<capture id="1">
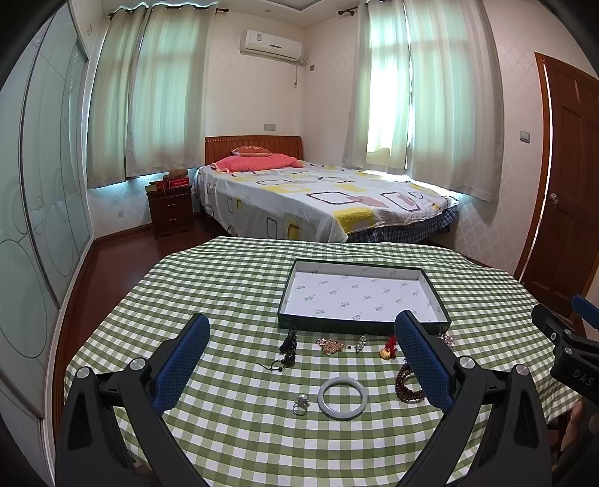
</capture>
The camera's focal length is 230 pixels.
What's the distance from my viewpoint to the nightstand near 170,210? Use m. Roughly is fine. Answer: 2.0 meters
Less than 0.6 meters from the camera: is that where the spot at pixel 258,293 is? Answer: yes
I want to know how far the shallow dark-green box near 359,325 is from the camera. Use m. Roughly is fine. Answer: 0.4 meters
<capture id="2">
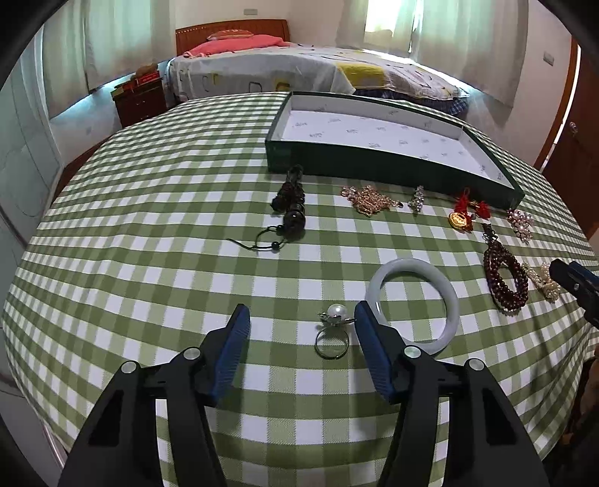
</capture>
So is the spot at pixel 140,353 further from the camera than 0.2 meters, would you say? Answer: no
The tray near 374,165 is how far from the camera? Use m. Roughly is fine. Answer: 0.2 meters
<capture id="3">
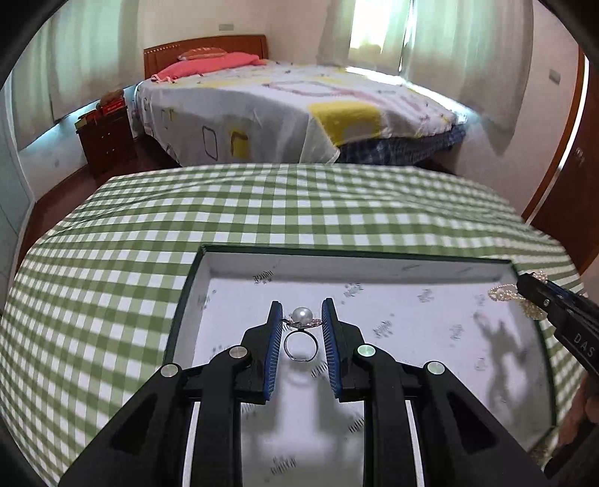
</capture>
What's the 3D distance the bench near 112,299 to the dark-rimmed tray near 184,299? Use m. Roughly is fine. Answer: 0.1 meters
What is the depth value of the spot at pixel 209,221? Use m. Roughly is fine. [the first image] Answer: 2.4 meters
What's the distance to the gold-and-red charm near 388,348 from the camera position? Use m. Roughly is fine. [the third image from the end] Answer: 0.3 meters
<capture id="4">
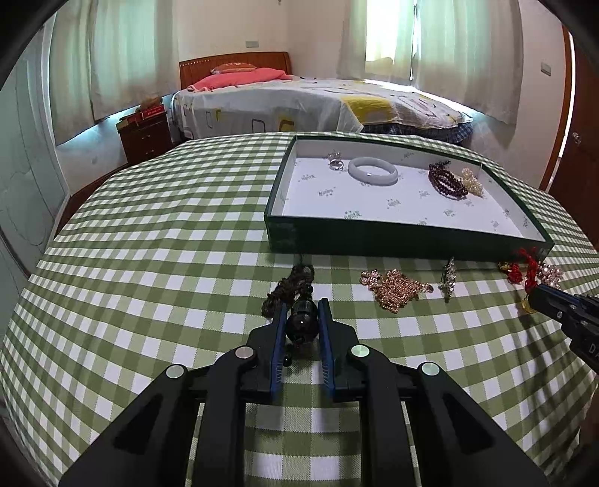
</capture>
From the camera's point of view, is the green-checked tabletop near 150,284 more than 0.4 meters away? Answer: no
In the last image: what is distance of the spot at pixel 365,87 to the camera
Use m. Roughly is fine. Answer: 1.0 meters
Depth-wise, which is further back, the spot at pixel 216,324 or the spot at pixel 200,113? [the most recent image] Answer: the spot at pixel 200,113
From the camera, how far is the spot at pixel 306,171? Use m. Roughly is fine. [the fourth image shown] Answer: 0.3 meters
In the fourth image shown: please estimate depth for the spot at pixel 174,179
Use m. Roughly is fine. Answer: 0.3 meters
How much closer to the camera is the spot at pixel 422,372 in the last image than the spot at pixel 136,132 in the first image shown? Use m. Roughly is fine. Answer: 1.5 meters
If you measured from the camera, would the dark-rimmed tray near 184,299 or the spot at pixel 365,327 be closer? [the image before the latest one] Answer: the dark-rimmed tray near 184,299
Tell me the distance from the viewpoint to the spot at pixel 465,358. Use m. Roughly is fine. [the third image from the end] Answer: 0.1 meters
